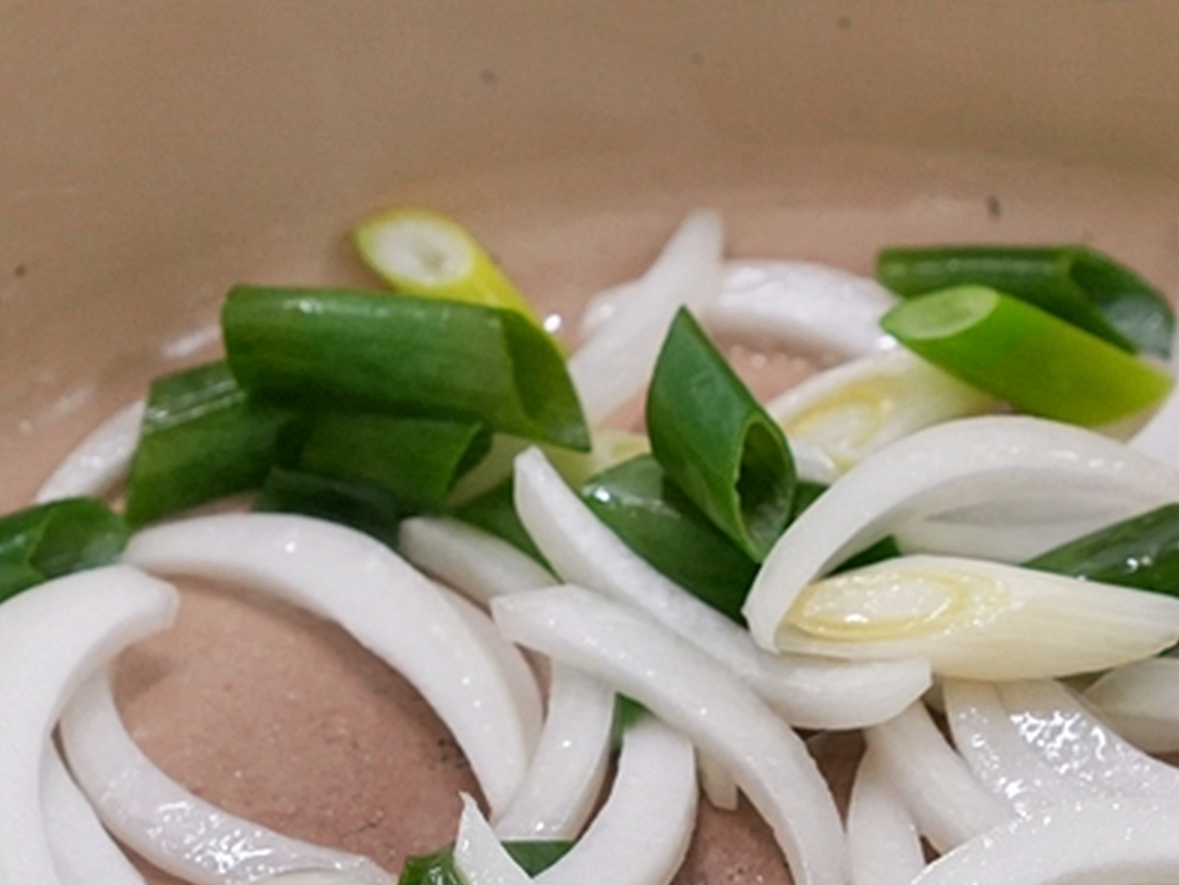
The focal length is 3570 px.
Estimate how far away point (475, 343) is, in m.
0.399
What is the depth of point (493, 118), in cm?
43.6
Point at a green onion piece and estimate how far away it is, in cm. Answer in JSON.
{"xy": [400, 358], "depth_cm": 40.2}
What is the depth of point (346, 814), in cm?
39.5
